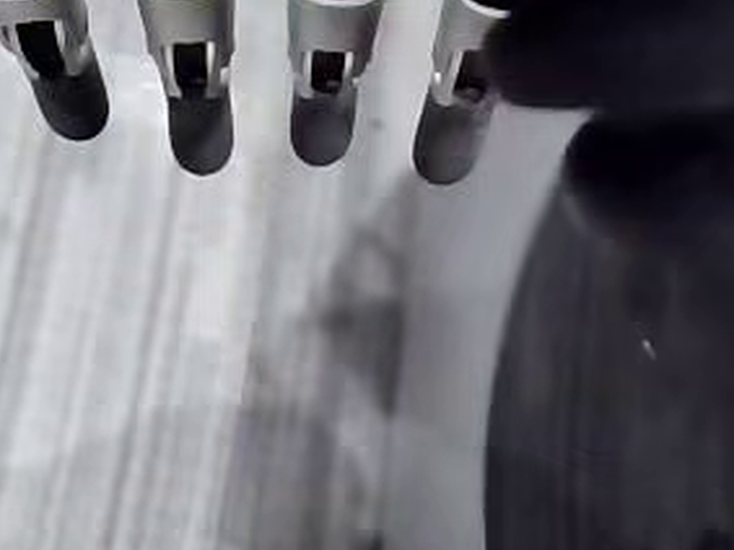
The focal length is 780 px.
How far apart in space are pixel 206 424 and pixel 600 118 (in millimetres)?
603

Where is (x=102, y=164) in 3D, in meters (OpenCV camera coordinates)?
(-0.223, -0.093, 0.652)

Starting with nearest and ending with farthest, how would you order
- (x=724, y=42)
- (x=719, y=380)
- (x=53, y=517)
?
1. (x=724, y=42)
2. (x=719, y=380)
3. (x=53, y=517)

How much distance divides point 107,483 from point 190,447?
7.1cm

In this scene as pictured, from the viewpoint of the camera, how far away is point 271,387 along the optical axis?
659 millimetres

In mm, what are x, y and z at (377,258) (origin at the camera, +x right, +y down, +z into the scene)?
(8, -15, 731)

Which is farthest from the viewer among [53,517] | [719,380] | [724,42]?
[53,517]

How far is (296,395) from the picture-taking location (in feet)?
2.188

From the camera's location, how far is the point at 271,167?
71.3cm

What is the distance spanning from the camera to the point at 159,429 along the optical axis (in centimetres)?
61.6

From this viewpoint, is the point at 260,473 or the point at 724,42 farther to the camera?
the point at 260,473

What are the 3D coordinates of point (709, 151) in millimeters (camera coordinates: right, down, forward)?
(23, -8, 58)

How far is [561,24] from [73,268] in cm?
61.9

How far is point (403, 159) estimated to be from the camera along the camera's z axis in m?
0.770

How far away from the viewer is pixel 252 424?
0.645 meters

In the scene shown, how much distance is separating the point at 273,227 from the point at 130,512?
27.3 cm

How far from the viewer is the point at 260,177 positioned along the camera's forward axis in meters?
0.706

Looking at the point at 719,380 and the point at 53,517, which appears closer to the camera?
the point at 719,380

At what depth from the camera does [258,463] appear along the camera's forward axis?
2.098ft

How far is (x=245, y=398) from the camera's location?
0.649m

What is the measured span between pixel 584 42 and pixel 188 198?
64.4 centimetres

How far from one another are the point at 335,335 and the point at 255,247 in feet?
0.345
